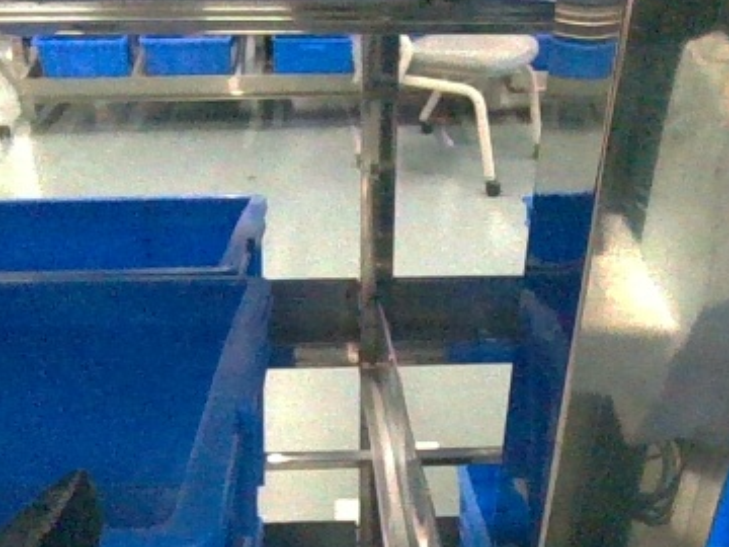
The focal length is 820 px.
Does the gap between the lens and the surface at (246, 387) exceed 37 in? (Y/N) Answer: N
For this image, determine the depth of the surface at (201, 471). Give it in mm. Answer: 325 mm
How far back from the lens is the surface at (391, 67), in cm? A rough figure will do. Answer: 90 cm
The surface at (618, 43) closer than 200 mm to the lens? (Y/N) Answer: Y
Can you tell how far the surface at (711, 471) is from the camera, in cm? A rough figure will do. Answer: 16 cm
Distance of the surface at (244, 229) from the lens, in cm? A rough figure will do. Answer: 79 cm
